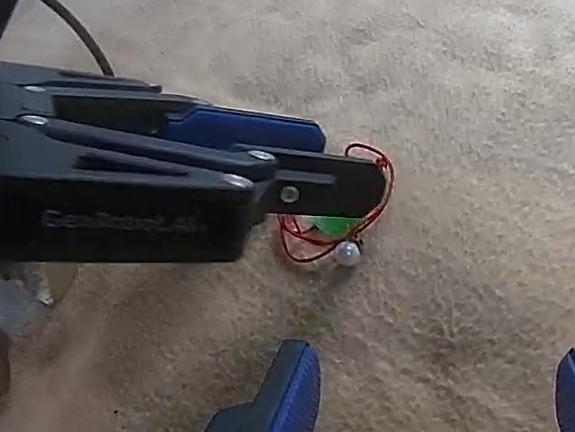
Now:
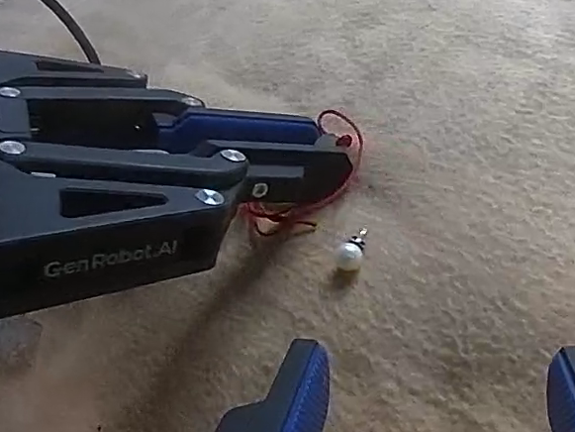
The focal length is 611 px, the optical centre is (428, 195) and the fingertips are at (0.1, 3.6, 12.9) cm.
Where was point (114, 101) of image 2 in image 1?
[130, 100]
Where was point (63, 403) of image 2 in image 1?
[83, 392]
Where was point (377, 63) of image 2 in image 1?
[371, 76]
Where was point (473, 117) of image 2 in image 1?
[458, 125]
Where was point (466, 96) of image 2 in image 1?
[452, 106]
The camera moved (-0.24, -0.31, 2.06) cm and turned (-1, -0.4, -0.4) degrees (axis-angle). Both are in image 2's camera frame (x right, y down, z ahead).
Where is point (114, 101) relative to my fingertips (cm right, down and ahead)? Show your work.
Same point in image 1: (130, 100)
Lens distortion: too large to triangulate
Depth: about 17.1 cm
Right of the camera: about -9.8 cm
Down from the camera: about -2.9 cm
Offset = (right, down, depth) - fingertips = (-9.8, -2.9, 17.1) - (0.1, 3.6, 12.9) = (-9.9, -6.5, 4.2) cm
Between the fingers? no
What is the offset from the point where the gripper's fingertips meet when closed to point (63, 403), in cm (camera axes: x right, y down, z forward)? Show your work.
Same point in image 1: (83, 392)
Lens distortion: too large to triangulate
Depth: about 17.5 cm
Right of the camera: about -12.6 cm
Down from the camera: about 7.2 cm
Offset = (right, down, depth) - fingertips = (-12.6, 7.2, 17.5) - (0.1, 3.6, 12.9) = (-12.7, 3.6, 4.6) cm
Between the fingers? no
